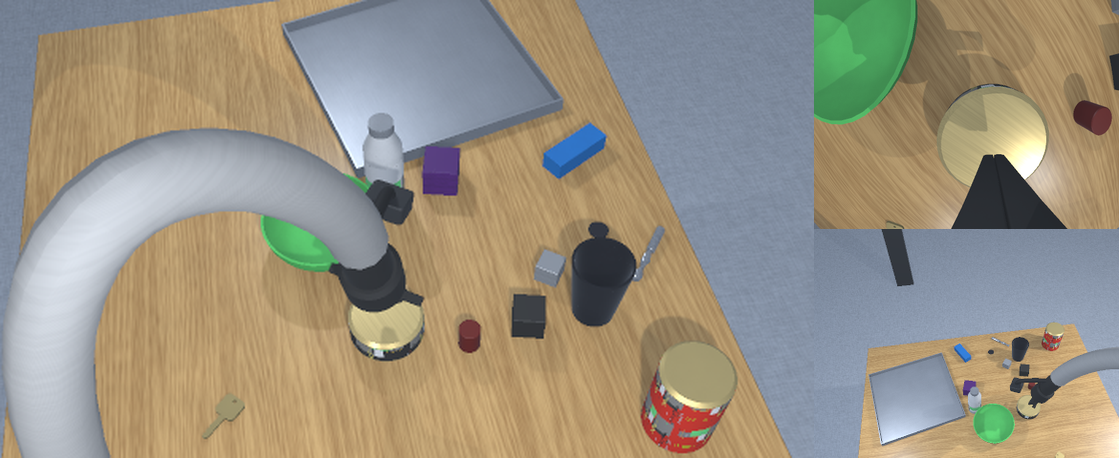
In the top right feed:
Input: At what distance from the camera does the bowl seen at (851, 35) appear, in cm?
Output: I'd say 13.5 centimetres.
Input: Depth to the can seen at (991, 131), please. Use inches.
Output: About 4.7 inches from the camera.
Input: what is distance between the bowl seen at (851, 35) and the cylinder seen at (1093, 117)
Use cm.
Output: Straight line: 23.0 centimetres.
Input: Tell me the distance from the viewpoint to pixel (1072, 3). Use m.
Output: The camera is 0.122 metres from pixel (1072, 3).
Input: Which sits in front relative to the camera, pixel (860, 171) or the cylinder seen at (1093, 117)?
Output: The cylinder seen at (1093, 117).
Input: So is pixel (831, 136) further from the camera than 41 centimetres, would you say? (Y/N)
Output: N
